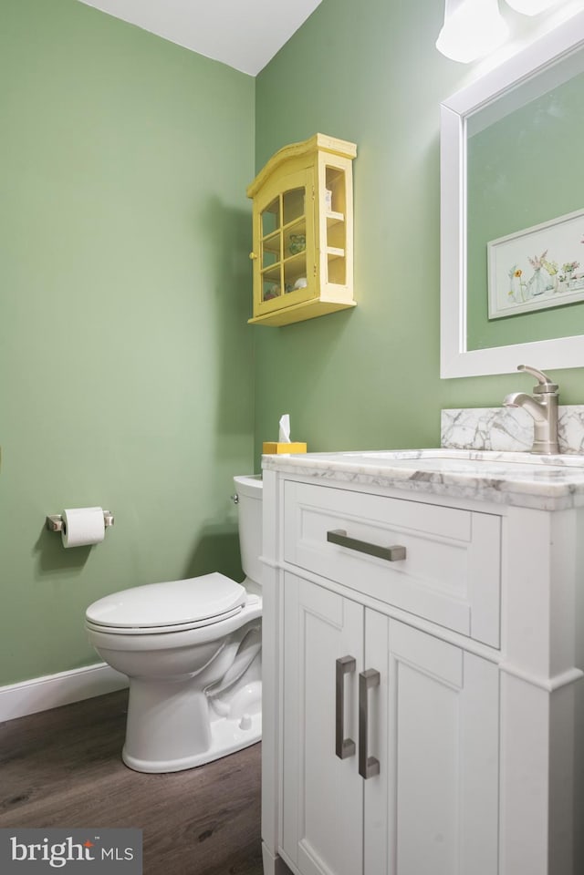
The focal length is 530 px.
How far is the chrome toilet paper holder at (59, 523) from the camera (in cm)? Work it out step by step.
Endpoints: (45, 523), (114, 519)
Actual size ≈ 24.5 cm
Size in pixels = √((114 - 45)² + (523 - 519)²) = 69 px
Depth = focal length · actual size / size in pixels = 530 · 24.5 / 69 = 188.2 cm
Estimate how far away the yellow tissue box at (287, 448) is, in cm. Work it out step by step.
Endpoints: (262, 448), (307, 448)
Actual size ≈ 15.4 cm
Size in pixels = 307 - 262 = 45 px
Depth = focal length · actual size / size in pixels = 530 · 15.4 / 45 = 181.4 cm
